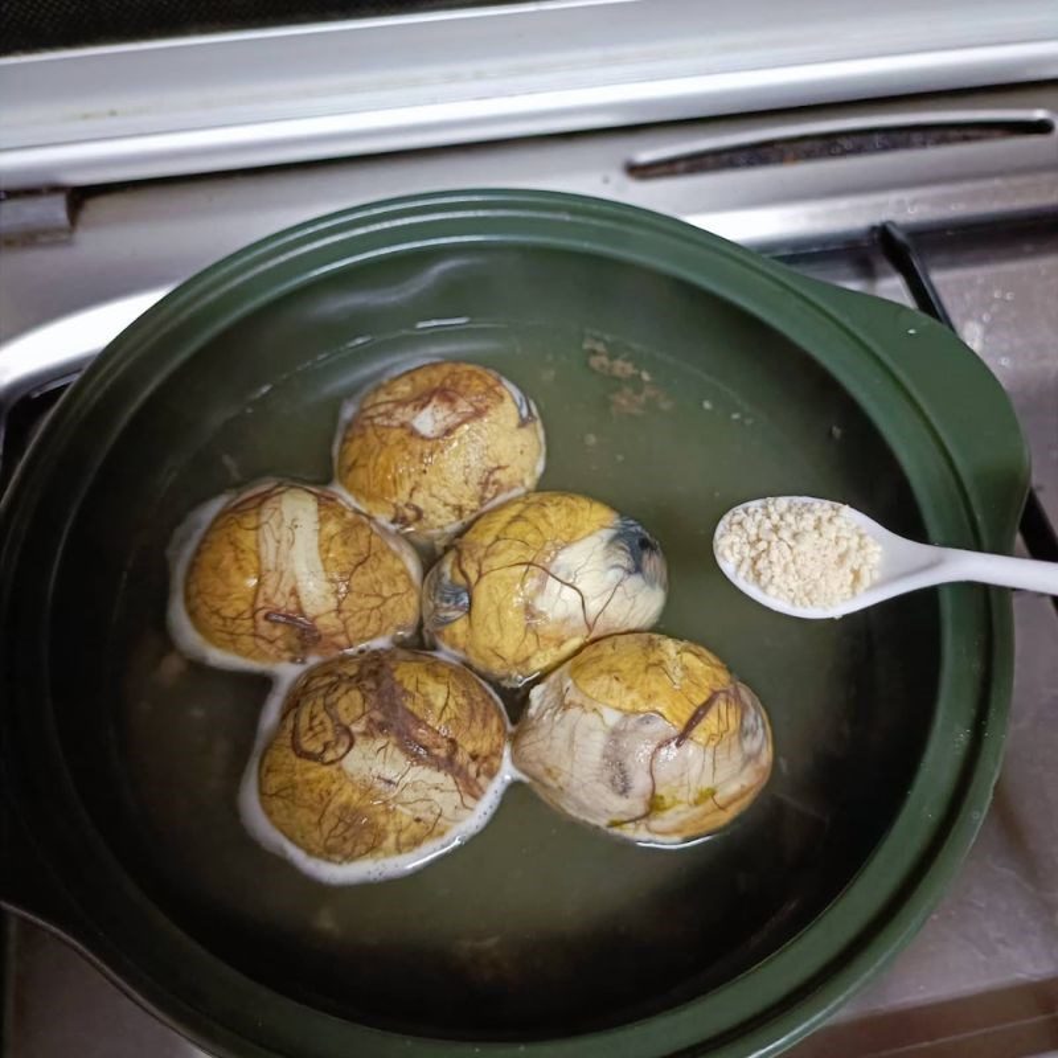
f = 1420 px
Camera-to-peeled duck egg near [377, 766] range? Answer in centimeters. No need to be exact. 26 centimeters.
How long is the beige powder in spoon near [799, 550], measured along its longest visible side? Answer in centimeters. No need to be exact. 3 centimeters.
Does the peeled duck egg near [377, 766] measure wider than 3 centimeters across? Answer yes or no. Yes.
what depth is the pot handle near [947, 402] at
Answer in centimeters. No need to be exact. 28 centimeters.
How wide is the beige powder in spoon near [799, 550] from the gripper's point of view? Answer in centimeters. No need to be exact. 2 centimeters.
